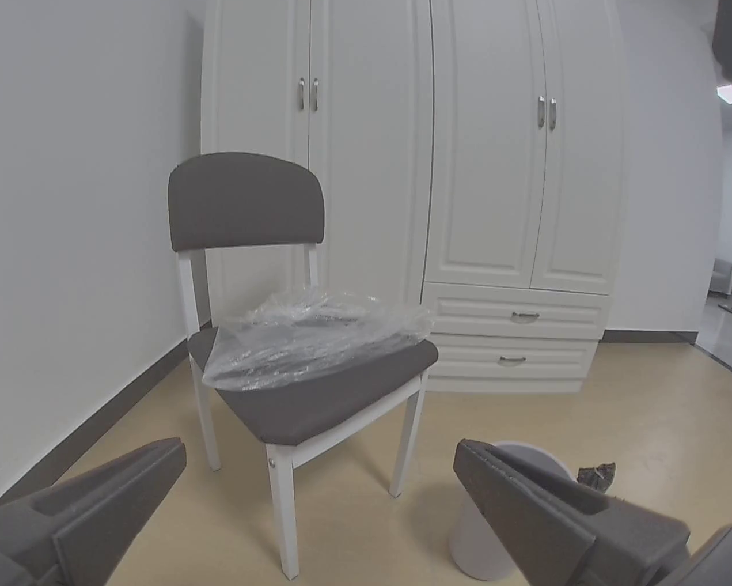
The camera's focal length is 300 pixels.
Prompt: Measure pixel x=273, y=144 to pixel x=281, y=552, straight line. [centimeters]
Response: Approx. 108.4 centimeters.

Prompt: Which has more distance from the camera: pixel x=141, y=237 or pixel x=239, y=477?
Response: Pixel x=141, y=237.

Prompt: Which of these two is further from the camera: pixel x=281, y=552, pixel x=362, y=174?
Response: Pixel x=362, y=174.

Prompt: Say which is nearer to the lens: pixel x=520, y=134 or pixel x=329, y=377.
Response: Pixel x=329, y=377.

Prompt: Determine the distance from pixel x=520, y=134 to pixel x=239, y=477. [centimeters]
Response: Approx. 134.1 centimeters.

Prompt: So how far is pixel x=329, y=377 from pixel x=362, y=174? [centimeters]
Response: Approx. 70.2 centimeters.

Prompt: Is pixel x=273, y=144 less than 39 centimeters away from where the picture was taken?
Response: Nope.

